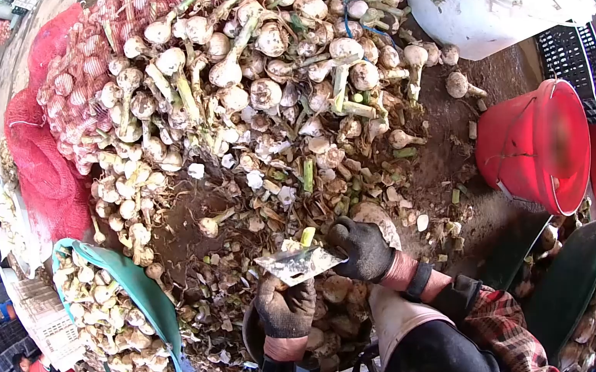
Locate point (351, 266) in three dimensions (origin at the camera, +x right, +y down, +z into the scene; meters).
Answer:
(0.072, 0.109, 0.303)

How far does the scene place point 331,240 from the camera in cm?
32.5

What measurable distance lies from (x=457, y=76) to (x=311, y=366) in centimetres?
57.6

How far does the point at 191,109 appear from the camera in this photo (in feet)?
0.99

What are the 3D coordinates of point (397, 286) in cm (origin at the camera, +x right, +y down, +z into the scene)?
(14.4, 14.5, 29.7)

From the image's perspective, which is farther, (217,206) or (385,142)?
(217,206)

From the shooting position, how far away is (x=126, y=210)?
0.45 metres

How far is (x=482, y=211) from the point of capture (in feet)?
1.50

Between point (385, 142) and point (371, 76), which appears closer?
point (371, 76)

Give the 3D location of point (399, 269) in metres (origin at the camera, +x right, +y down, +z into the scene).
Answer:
(0.147, 0.121, 0.305)

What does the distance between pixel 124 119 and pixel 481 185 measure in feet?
2.49

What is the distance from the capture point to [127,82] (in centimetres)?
29.2

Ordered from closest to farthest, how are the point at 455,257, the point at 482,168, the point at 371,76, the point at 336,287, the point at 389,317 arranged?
the point at 389,317
the point at 371,76
the point at 336,287
the point at 482,168
the point at 455,257

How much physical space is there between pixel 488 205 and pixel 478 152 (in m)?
0.15

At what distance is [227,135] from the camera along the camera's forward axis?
413 millimetres

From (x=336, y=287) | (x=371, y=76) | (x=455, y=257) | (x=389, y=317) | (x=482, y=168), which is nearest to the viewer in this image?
(x=389, y=317)

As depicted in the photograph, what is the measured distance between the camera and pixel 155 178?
45.5 centimetres

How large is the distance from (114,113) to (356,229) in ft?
1.48

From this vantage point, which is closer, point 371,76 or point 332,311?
point 371,76

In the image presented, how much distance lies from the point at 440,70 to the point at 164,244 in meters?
0.81

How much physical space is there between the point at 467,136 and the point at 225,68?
0.52m

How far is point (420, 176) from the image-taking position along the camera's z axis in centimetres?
45.9

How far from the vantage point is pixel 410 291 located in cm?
27.8
